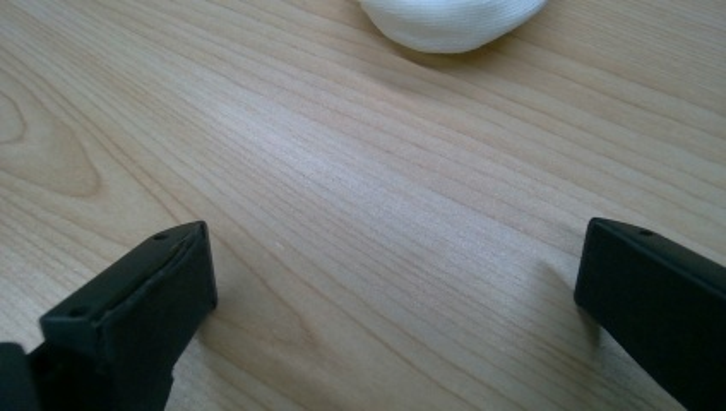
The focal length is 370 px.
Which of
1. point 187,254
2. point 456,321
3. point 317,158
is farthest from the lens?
point 317,158

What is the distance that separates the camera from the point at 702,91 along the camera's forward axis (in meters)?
0.131

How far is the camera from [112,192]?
112mm

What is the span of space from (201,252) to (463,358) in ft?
0.216

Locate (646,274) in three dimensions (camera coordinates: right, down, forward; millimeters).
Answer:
(51, 13, 67)

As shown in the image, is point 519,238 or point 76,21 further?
point 76,21

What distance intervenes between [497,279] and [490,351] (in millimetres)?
19

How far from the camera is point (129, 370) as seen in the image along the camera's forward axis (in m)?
0.055

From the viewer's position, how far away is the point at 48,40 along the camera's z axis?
14.2 cm

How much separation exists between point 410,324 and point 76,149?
0.117m

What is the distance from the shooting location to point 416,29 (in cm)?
12.2

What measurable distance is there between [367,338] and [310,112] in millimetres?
74

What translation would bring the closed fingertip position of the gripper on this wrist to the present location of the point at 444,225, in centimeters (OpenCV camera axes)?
(1.5, -0.1, -0.5)

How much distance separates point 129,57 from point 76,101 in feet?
0.081

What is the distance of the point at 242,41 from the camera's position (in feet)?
0.462

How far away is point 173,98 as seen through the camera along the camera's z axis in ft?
0.421

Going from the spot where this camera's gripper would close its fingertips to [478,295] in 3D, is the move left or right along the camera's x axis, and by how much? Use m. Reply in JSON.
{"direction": "right", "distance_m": 0.022}

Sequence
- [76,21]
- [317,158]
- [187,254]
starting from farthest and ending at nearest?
[76,21] > [317,158] > [187,254]

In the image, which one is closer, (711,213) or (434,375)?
(434,375)

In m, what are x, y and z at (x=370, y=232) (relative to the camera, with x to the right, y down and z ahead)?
(0.002, 0.008, 0.106)

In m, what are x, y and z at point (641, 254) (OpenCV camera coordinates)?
(0.051, 0.009, 0.068)

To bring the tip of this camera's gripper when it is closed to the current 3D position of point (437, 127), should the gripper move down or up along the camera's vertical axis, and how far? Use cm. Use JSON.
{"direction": "up", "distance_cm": 3.2}

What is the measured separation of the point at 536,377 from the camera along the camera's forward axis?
0.090 metres

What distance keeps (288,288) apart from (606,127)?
0.115 meters

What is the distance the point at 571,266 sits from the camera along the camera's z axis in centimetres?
10.2

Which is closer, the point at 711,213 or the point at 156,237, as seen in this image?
the point at 156,237

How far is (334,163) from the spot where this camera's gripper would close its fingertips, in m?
0.026
